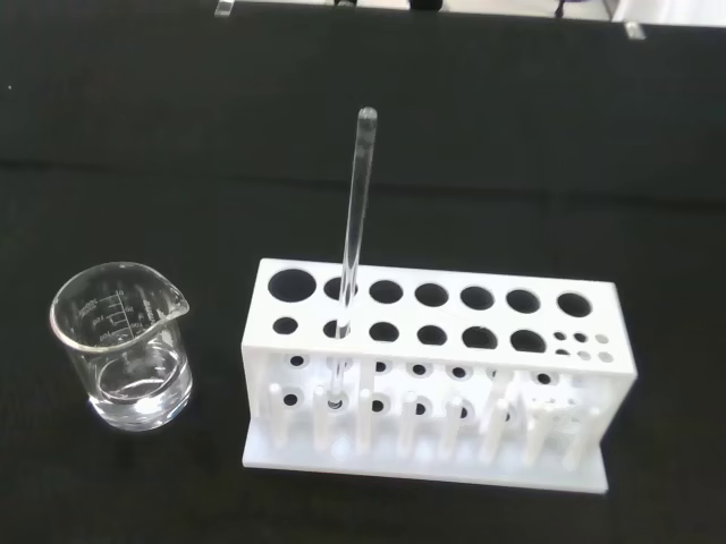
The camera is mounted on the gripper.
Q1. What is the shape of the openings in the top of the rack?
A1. They are round.

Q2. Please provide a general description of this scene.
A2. A white rack with many holes and upright pegs stands on a dark surface, with a long, clear rod standing in it. To its left is a clear glass beaker with printed markings and a pouring spout.

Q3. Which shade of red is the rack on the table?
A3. The rack is white, not red.

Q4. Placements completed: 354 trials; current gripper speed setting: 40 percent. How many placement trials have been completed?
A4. 354 trials.

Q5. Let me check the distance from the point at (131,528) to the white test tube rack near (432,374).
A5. About 217 mm

